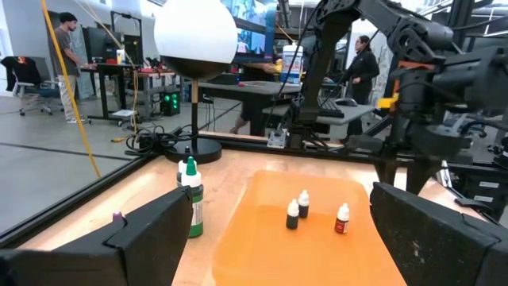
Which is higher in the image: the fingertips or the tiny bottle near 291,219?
the fingertips
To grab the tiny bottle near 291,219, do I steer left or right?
right
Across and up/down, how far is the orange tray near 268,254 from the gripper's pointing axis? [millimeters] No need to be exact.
right 7; down 207
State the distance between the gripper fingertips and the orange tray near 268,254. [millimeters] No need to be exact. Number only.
278
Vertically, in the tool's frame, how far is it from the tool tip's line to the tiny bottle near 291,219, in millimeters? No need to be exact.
down 192
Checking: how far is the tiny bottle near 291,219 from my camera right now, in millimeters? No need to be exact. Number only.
405
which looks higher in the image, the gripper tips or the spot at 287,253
the gripper tips
